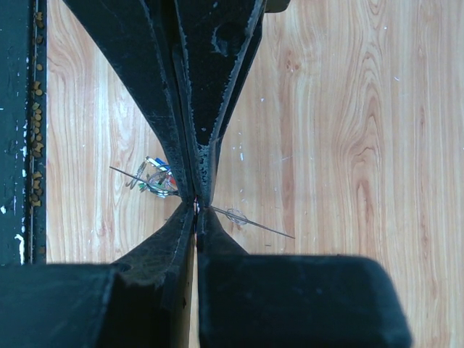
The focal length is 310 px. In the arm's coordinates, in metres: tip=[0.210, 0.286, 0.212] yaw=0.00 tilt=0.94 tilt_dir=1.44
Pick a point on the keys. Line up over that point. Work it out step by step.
Keys: pixel (152, 176)
Going straight down, the gripper lands at: (175, 197)
Offset right in the picture ≈ -0.024 m
Offset up in the picture ≈ 0.023 m
Picture right, in the arm's axes = (cos(yaw), sin(yaw)) = (cos(0.00), sin(0.00)) = (1.000, 0.000)
Picture up, in the arm's axes = (-sin(yaw), cos(yaw)) = (0.000, 1.000)
Move = offset right × picture right + offset up × picture up = -0.024 × (1.000, 0.000) + 0.023 × (0.000, 1.000) = (-0.024, 0.023) m
New position = tip + move = (0.210, 0.286) + (-0.024, 0.023) = (0.186, 0.309) m
Distance to move = √((-0.024)² + 0.023²) = 0.033 m
Lined up before moving (within 0.02 m)? 0.033 ≥ 0.02, so no
